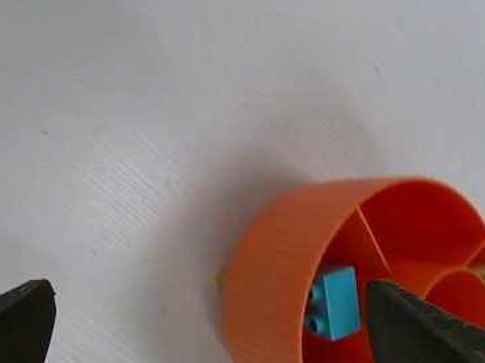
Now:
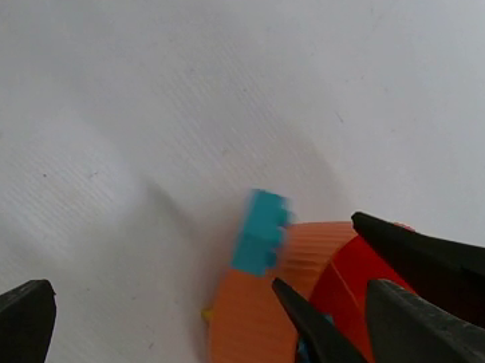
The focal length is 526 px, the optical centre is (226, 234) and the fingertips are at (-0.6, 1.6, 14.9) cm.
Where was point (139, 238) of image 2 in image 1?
[151, 200]
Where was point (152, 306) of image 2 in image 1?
[164, 270]
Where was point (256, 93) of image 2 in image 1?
[279, 42]
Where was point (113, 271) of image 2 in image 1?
[123, 235]
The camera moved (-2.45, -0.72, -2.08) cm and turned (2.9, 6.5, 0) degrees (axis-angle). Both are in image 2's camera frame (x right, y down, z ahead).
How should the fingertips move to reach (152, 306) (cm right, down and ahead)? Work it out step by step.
Match in image 1: (164, 270)
Lens distortion: small
With the camera's turn undone = (164, 270) rotated by (-2.9, -6.5, 0) degrees = (102, 298)
Shift in x = 102 − 152 = -50 px
Pixels from centre = 102 − 226 = -124 px
Depth = (focal length × move right − pixels from centre × move ahead) / shift = (526 × (-2.45) − (-124) × (-2.08)) / (-50) = (-1288.7 − 257.92) / (-50) = -1546.62 / (-50) = 30.9 cm
Right of the camera = (x − centre x) × depth / focal length = (152 − 226) × 30.9 / 526 = -4.3 cm
Down from the camera = (y − centre y) × depth / focal length = (306 − 234) × 30.9 / 526 = 4.2 cm
Offset = (right, down, depth) − fingertips = (-4.3, 4.2, 30.9) − (-0.6, 1.6, 14.9) = (-3.7, 2.6, 16.0) cm
If I closed now, would that point be between the fingertips? no
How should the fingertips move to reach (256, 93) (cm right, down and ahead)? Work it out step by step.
Match in image 1: (279, 42)
Lens distortion: small
With the camera's turn undone = (279, 42) rotated by (-2.9, -6.5, 0) degrees = (219, 73)
Shift in x = 219 − 256 = -37 px
Pixels from centre = 219 − 226 = -7 px
Depth = (focal length × move right − pixels from centre × move ahead) / shift = (526 × (-2.45) − (-7) × (-2.08)) / (-37) = (-1288.7 − 14.56) / (-37) = -1303.26 / (-37) = 35.2 cm
Right of the camera = (x − centre x) × depth / focal length = (256 − 226) × 35.2 / 526 = 2.0 cm
Down from the camera = (y − centre y) × depth / focal length = (93 − 234) × 35.2 / 526 = -9.4 cm
Offset = (right, down, depth) − fingertips = (2.0, -9.4, 35.2) − (-0.6, 1.6, 14.9) = (2.6, -11.0, 20.3) cm
If I closed now, would that point be between the fingertips? no
